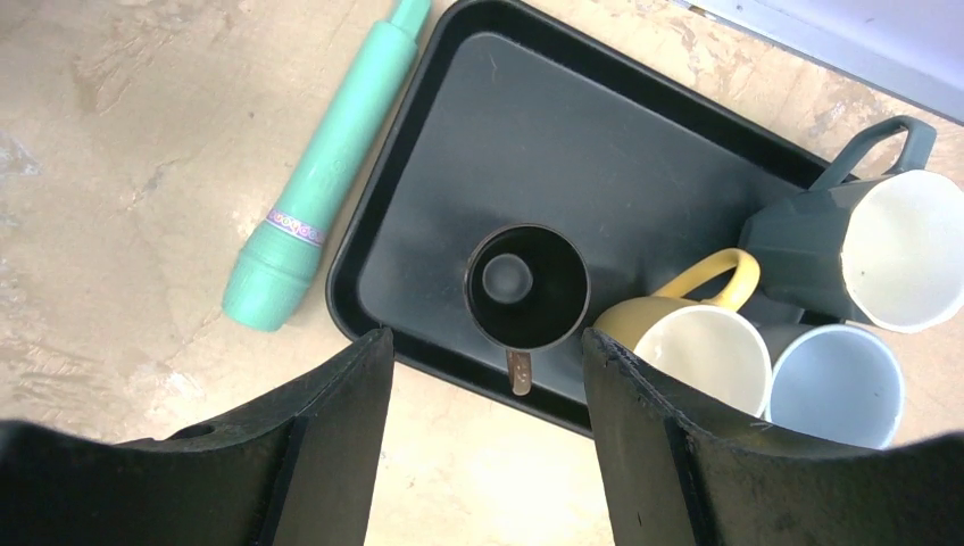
If objects are stored in an array ordered by image column, with index 0 at the left, which gets the last index: the black mug at (526,273) or the yellow mug at (694,340)?
Answer: The yellow mug
For a narrow frame that holds only half the photo, left or right, which half should go in so the yellow mug at (694,340) is excluded?
Answer: Left
